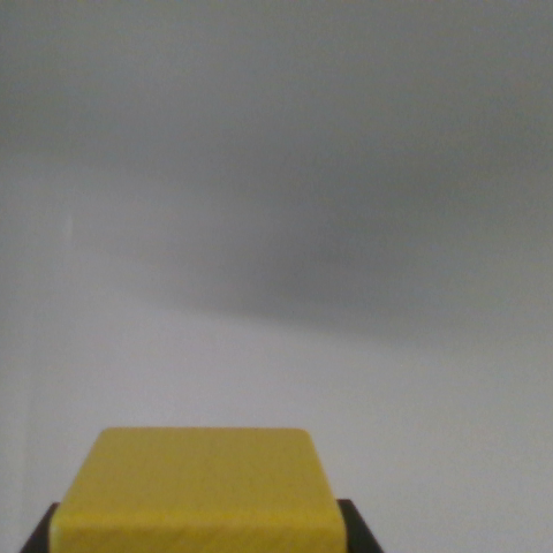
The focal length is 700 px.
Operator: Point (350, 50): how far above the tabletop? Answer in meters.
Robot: It's 0.000 metres up.
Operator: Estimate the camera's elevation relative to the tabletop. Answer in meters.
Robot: The camera is at 0.244 metres.
